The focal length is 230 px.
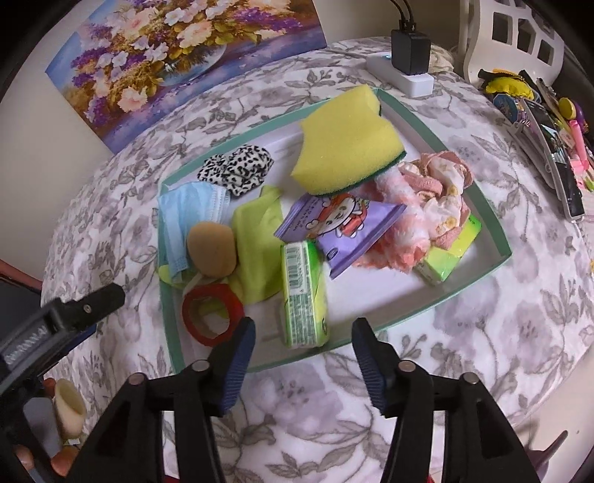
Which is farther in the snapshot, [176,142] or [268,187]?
[176,142]

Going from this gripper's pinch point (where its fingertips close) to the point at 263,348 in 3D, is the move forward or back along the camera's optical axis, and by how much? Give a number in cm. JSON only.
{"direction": "forward", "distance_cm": 4.7}

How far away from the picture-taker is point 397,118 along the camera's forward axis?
0.207 m

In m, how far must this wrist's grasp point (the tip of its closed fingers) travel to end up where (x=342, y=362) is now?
0.059

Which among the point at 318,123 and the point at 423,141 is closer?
the point at 318,123

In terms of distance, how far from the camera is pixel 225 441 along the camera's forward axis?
0.155m

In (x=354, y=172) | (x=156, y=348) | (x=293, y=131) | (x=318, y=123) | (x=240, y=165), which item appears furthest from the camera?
(x=293, y=131)

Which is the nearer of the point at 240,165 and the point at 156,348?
the point at 240,165

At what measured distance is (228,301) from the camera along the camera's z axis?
17.3 cm

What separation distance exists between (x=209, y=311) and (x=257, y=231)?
8.5 centimetres

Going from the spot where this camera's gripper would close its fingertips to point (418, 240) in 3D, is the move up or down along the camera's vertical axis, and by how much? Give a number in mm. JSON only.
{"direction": "up", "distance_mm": 48}

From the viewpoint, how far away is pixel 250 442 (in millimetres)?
151

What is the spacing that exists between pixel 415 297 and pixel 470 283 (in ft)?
0.150

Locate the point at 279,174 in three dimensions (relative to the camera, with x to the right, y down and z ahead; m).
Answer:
(-0.022, -0.091, 0.225)

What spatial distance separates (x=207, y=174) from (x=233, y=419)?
241mm

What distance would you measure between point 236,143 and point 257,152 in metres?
0.057

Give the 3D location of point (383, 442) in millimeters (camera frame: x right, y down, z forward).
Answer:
(64, 141, 128)

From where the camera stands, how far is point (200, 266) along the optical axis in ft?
0.606

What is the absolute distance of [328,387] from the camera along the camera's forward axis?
0.510ft

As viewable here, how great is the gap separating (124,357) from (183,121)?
42.0 cm

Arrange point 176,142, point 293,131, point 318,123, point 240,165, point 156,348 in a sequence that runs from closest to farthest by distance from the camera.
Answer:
1. point 318,123
2. point 240,165
3. point 156,348
4. point 293,131
5. point 176,142

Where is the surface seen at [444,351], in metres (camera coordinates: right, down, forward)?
(0.110, 0.069, 0.141)

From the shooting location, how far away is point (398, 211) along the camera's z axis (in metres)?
0.126

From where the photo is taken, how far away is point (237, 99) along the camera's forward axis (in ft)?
1.003

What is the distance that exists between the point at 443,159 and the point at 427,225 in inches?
2.39

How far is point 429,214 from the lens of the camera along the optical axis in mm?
128

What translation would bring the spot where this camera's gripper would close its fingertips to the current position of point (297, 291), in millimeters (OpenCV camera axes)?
(-3, -19, 4)
